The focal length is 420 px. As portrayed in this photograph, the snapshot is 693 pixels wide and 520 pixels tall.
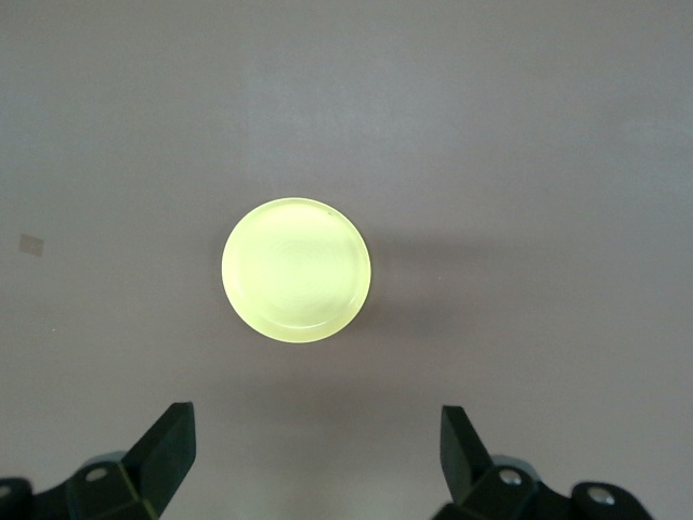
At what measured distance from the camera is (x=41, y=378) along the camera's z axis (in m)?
0.57

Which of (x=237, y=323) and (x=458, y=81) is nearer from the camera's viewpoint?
(x=458, y=81)

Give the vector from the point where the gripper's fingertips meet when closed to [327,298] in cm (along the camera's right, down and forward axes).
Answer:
(-1.7, -1.2, 37.8)

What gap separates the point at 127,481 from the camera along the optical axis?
108mm

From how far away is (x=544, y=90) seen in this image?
1.626ft

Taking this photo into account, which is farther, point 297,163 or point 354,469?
point 354,469

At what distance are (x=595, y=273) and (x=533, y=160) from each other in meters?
0.17

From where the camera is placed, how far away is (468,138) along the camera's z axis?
0.51 m

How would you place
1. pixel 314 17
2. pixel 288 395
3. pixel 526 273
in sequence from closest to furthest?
pixel 314 17
pixel 526 273
pixel 288 395

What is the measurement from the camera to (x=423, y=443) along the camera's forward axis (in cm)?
58.3

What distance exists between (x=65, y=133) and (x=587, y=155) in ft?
2.11

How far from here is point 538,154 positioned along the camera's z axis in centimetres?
51.0

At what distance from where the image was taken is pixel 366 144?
51.1 cm

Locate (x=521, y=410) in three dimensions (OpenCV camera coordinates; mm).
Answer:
(236, 203, 571)

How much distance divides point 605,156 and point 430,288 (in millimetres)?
268

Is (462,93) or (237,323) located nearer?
(462,93)

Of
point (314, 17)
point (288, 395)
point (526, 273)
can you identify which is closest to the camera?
point (314, 17)

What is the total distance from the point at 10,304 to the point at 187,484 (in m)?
0.35

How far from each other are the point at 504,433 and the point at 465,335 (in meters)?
0.16

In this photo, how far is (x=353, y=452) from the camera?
58.8 centimetres

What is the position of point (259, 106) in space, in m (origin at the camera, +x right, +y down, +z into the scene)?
(-0.108, -0.187, 0.504)

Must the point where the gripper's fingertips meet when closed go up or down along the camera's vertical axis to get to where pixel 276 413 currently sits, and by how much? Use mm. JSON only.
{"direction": "down", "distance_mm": 150}

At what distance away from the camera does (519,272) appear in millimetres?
537

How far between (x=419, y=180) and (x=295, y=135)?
162mm

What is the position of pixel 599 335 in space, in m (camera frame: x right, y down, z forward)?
(0.331, 0.097, 0.551)

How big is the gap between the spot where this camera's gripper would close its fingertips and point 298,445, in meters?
0.47

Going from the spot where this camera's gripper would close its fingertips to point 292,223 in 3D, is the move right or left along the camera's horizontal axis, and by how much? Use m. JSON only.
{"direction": "left", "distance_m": 0.060}
